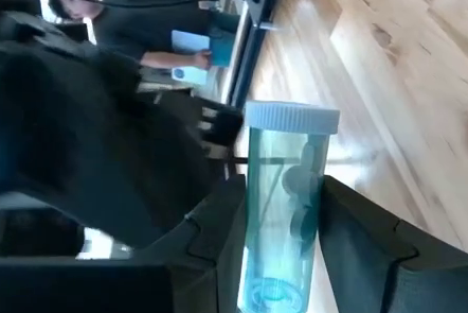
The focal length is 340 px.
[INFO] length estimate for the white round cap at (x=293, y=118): 2.5cm.
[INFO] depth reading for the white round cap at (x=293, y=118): 8.7cm.
